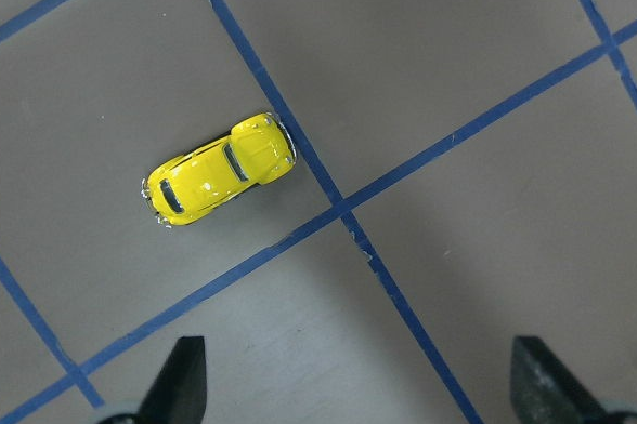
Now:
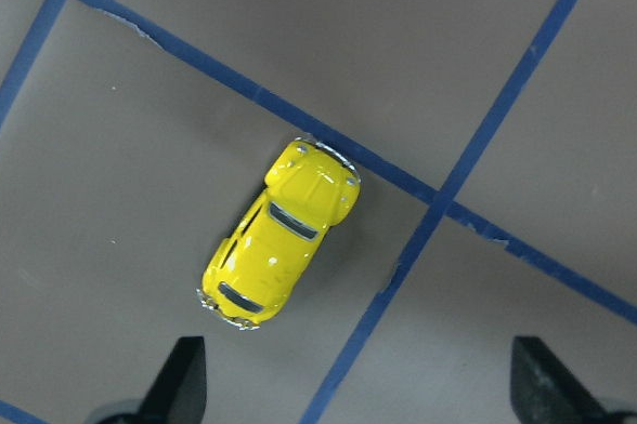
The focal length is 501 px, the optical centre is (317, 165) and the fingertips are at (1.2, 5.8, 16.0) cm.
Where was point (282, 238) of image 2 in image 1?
[223, 170]
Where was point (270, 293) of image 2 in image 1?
[194, 203]
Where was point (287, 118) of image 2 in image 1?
[269, 96]
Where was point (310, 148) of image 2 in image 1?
[273, 124]
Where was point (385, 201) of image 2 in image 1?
[304, 186]
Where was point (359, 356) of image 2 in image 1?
[228, 287]
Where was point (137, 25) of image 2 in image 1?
out of view
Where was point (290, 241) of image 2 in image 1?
[227, 175]
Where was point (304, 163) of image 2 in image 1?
[264, 131]
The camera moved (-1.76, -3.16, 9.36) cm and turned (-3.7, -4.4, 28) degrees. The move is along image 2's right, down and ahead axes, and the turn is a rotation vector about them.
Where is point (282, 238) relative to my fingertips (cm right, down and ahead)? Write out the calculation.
In image 1: (223, 170)
Lens distortion: small
Without the rotation = (223, 170) rotated by (3.7, 4.4, -28) degrees = (266, 173)
Shift in y = 173 - 238 = -65 px
Pixels from centre = 173 - 165 = 8 px
Depth = (focal length · move down - pixels from centre · move ahead) / shift = (501 · (-3.16) - 8 · 9.36) / (-65) = (-1583.16 - 74.88) / (-65) = -1658.04 / (-65) = 25.5 cm
Right of the camera = (x - centre x) · depth / focal length = (282 - 317) · 25.5 / 501 = -1.8 cm
Down from the camera = (y - centre y) · depth / focal length = (238 - 165) · 25.5 / 501 = 3.7 cm
From the fingertips = (right, down, depth) - fingertips = (-1.8, 3.7, 25.5) - (1.2, 5.8, 16.0) = (-3.0, -2.1, 9.5) cm
If I closed now, would that point be between the fingertips? no
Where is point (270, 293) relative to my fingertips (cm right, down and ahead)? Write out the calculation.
In image 1: (194, 203)
Lens distortion: small
Without the rotation = (194, 203) rotated by (3.7, 4.4, -28) degrees = (257, 215)
Shift in y = 215 - 293 = -78 px
Pixels from centre = 215 - 165 = 50 px
Depth = (focal length · move down - pixels from centre · move ahead) / shift = (501 · (-3.16) - 50 · 9.36) / (-78) = (-1583.16 - 468) / (-78) = -2051.16 / (-78) = 26.3 cm
Right of the camera = (x - centre x) · depth / focal length = (270 - 317) · 26.3 / 501 = -2.5 cm
Down from the camera = (y - centre y) · depth / focal length = (293 - 165) · 26.3 / 501 = 6.7 cm
From the fingertips = (right, down, depth) - fingertips = (-2.5, 6.7, 26.3) - (1.2, 5.8, 16.0) = (-3.7, 0.9, 10.3) cm
If I closed now, would that point be between the fingertips? no
